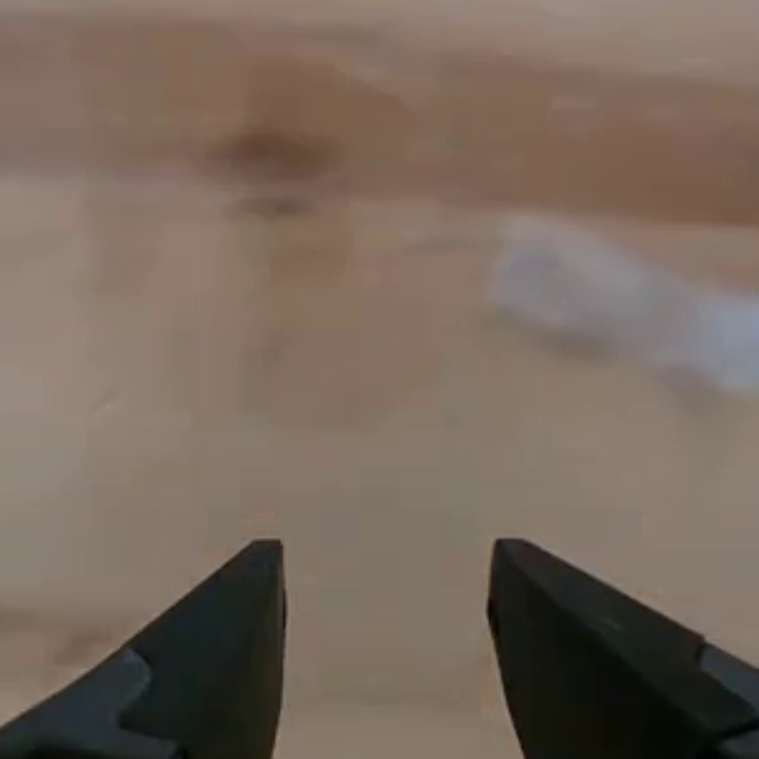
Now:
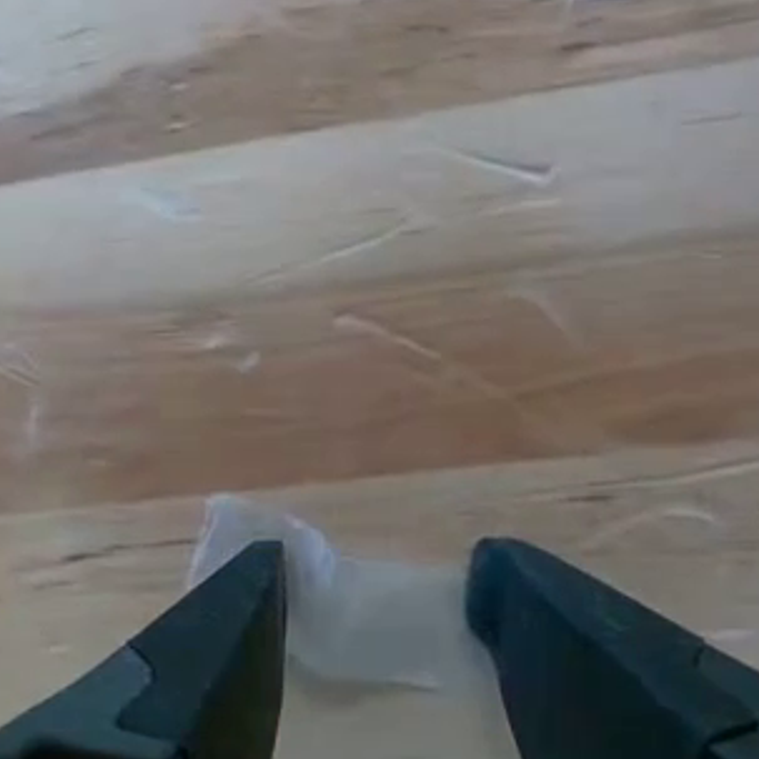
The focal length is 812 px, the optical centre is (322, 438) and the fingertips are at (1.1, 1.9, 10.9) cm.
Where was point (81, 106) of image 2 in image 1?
out of view
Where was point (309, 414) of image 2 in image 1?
[618, 166]
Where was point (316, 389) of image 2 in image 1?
[628, 150]
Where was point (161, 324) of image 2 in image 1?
[534, 83]
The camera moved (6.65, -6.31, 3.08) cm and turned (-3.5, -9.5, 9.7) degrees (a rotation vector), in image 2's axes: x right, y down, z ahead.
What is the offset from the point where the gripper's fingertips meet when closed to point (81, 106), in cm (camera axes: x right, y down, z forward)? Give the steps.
Match in image 1: out of view, so can't triangulate
Estimated depth ≈ 9.4 cm
Right of the camera = (x − centre x) × depth ÷ focal length = (81 − 322) × 9.4 ÷ 812 = -2.8 cm
Down from the camera = (y − centre y) × depth ÷ focal length = (106 − 438) × 9.4 ÷ 812 = -3.8 cm
Offset = (right, down, depth) − fingertips = (-2.8, -3.8, 9.4) − (1.1, 1.9, 10.9) = (-3.9, -5.7, -1.5) cm
If I closed now, would that point be between the fingertips? no
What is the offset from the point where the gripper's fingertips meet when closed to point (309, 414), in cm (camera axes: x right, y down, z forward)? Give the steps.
Match in image 1: (618, 166)
Lens distortion: small
Corrected for the turn = (618, 166) rotated by (3.5, 9.5, -9.7) degrees = (730, 23)
Disparity in x = 730 − 309 = 421 px
Pixels from centre = 730 − 322 = 408 px
Depth = (focal length × move right − pixels from centre × move ahead) ÷ disparity = (812 × 6.65 − 408 × 3.08) ÷ 421 = (5399.8 − 1256.64) ÷ 421 = 4143.16 ÷ 421 = 9.8 cm
Right of the camera = (x − centre x) × depth ÷ focal length = (309 − 322) × 9.8 ÷ 812 = -0.2 cm
Down from the camera = (y − centre y) × depth ÷ focal length = (414 − 438) × 9.8 ÷ 812 = -0.3 cm
Offset = (right, down, depth) − fingertips = (-0.2, -0.3, 9.8) − (1.1, 1.9, 10.9) = (-1.3, -2.2, -1.1) cm
If I closed now, would that point be between the fingertips? no
